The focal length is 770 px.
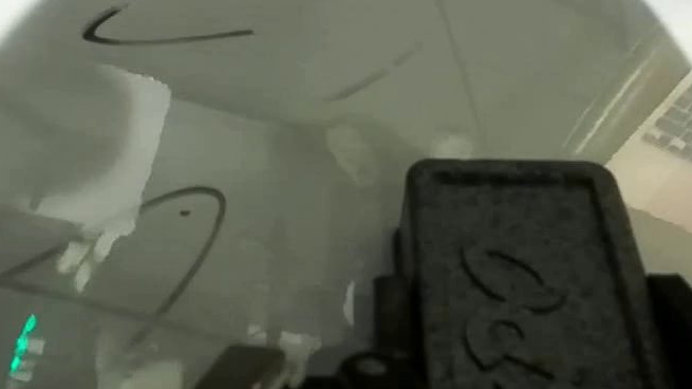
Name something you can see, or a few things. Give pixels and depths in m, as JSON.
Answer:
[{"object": "dark block", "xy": [541, 266], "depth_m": 0.156}]

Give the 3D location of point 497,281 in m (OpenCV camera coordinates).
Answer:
(0.030, 0.017, 0.153)

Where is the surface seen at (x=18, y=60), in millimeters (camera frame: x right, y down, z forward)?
(-89, -36, 221)

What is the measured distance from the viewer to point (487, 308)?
14.9 centimetres

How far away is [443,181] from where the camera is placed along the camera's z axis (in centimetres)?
17.4

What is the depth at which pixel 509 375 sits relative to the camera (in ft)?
0.455

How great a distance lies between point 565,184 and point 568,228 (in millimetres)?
14

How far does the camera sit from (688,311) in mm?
142

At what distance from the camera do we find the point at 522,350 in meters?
0.142

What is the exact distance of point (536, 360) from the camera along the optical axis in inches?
5.53

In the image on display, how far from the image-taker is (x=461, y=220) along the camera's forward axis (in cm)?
16.4

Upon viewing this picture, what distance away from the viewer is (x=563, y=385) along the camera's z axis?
5.40 inches
